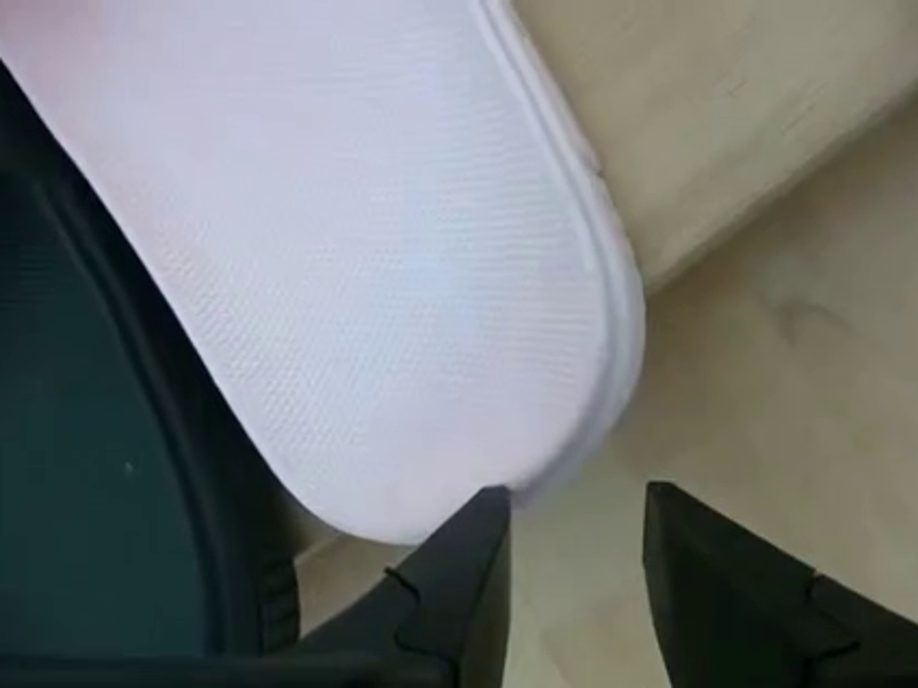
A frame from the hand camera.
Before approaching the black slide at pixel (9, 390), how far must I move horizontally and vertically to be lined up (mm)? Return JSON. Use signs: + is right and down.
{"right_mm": -119, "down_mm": -3}
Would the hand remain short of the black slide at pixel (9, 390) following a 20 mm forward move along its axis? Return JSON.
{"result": true}
